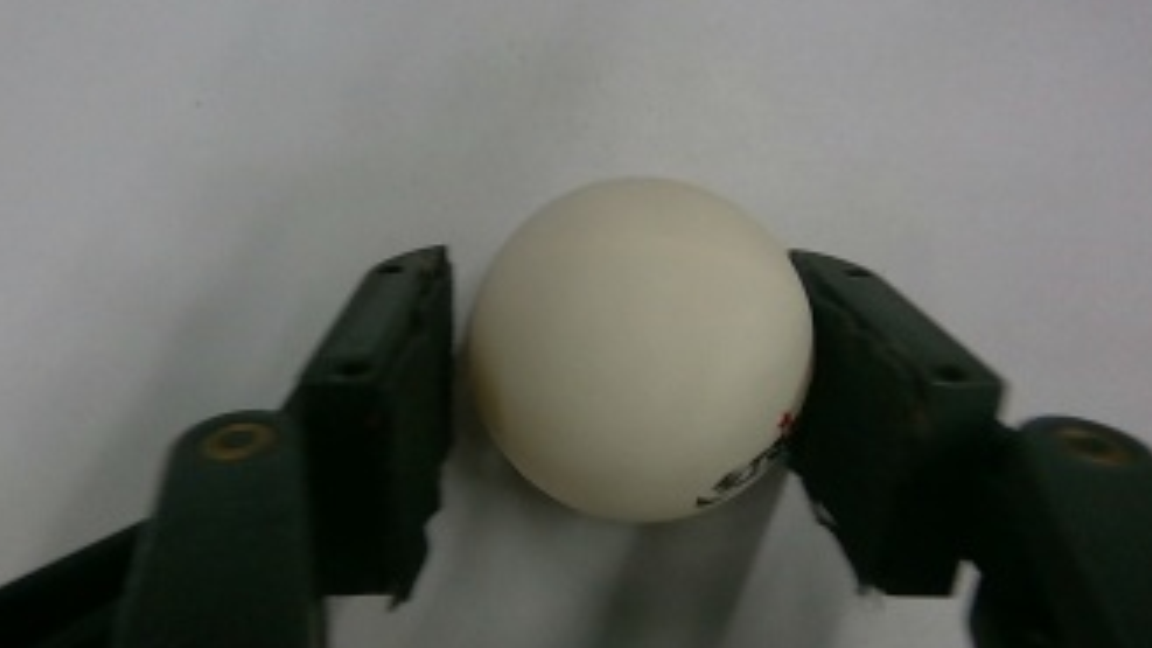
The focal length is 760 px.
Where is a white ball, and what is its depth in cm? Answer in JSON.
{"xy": [642, 327], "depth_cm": 6.7}
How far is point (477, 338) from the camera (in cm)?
7.7
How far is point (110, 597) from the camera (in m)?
0.061
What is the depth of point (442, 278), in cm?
9.0
